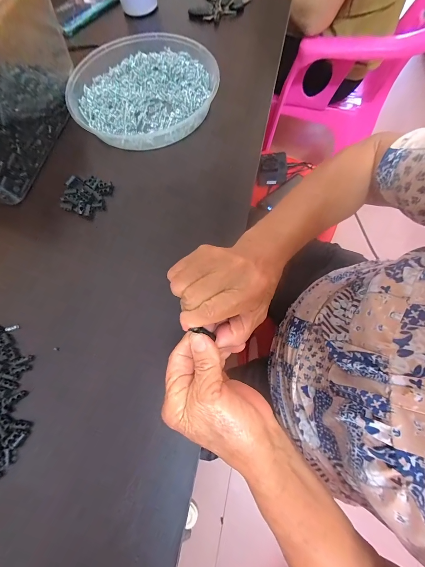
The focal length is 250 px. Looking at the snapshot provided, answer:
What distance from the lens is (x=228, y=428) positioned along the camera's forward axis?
17.3 centimetres

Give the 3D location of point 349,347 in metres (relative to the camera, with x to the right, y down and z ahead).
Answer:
(0.144, 0.067, 0.258)

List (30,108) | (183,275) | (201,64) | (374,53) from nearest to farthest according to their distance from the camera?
(183,275)
(30,108)
(201,64)
(374,53)

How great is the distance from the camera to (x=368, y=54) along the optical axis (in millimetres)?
636

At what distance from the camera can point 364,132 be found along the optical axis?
97.5 cm

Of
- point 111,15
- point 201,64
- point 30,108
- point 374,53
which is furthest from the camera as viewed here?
point 374,53

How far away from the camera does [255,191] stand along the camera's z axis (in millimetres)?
688

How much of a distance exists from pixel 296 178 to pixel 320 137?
2.302ft

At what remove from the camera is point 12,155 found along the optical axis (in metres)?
0.333

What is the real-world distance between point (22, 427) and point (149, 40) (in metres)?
0.604

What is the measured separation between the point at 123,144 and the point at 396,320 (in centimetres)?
42.4

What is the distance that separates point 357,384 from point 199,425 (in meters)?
0.163

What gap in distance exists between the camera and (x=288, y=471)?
188 mm

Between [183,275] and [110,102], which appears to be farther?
[110,102]

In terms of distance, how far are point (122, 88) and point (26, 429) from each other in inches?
20.16

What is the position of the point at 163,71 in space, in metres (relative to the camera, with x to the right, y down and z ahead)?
(-0.084, -0.365, 0.424)

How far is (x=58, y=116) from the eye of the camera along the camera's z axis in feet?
1.314

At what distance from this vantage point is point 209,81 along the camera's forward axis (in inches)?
16.03

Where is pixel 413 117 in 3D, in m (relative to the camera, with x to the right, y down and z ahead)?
(1.200, -0.989, 1.468)

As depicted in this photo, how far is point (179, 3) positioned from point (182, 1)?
0.40 inches

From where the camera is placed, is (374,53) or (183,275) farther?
(374,53)

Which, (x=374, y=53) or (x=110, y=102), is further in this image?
(x=374, y=53)

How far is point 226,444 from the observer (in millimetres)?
173
